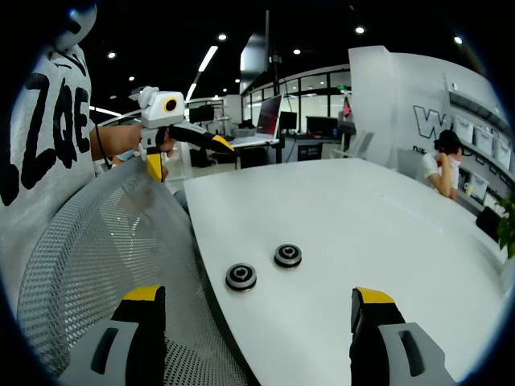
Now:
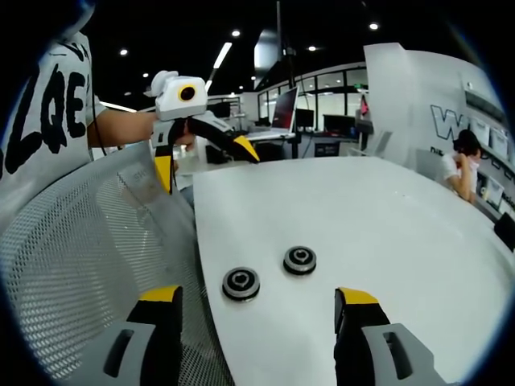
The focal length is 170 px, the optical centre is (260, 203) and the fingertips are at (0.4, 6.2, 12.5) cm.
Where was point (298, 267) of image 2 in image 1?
[287, 261]
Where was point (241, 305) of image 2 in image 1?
[242, 295]
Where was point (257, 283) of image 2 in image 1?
[254, 276]
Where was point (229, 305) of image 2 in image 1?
[232, 295]
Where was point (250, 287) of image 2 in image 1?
[248, 279]
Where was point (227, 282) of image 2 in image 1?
[229, 275]
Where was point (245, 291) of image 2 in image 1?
[244, 282]
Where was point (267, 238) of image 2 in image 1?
[257, 237]
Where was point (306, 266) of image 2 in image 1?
[293, 260]
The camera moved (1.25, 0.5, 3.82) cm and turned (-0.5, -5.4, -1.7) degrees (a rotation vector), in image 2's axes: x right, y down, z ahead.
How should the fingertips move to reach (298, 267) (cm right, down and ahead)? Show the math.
In image 1: (287, 261)
Lens distortion: small
Corrected for the turn = (287, 261) rotated by (0.5, 5.4, 1.7) degrees = (302, 261)
Disparity in y = 261 - 267 = -6 px, too small to triangulate
Estimated depth ≈ 19.2 cm
Right of the camera ≈ 4.7 cm
Down from the camera ≈ 7.8 cm
Offset = (right, down, depth) - fingertips = (4.7, 7.8, 19.2) - (0.4, 6.2, 12.5) = (4.3, 1.6, 6.7) cm
Would closing now pinch that exact spot? no
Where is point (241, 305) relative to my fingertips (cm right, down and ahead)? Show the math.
In image 1: (242, 295)
Lens distortion: large, but it mostly cancels out here
Corrected for the turn = (242, 295) rotated by (0.5, 5.4, 1.7) degrees = (255, 292)
Disparity in x = 255 - 241 = 14 px
Pixels from centre = 255 - 260 = -5 px
Depth = (focal length * move right - pixels from centre * move ahead) / disparity = (170 * 1.25 - (-5) * 3.82) / 14 = (212.5 - (-19.1)) / 14 = 231.6 / 14 = 16.5 cm
Right of the camera ≈ -2.2 cm
Down from the camera ≈ 11.6 cm
Offset = (right, down, depth) - fingertips = (-2.2, 11.6, 16.5) - (0.4, 6.2, 12.5) = (-2.6, 5.4, 4.0) cm
Would closing now pinch that exact spot? no
